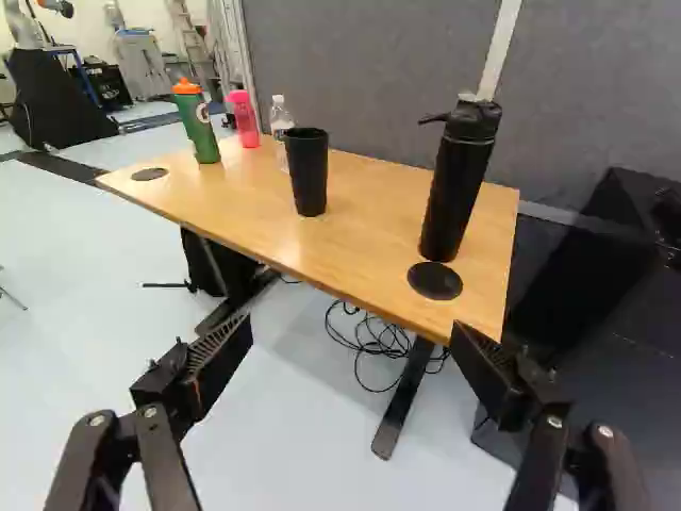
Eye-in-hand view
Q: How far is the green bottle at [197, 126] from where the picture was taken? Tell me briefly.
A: Around 72cm.
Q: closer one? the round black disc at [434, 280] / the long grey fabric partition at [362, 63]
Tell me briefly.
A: It's the round black disc.
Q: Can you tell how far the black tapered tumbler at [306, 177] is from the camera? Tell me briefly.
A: Looks like 52cm.
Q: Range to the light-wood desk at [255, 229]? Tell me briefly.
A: It's roughly 54cm from the lens.
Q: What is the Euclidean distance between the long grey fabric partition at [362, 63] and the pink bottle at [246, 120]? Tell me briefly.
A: Straight line: 42cm.
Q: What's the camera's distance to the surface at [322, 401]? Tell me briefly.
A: Around 93cm.
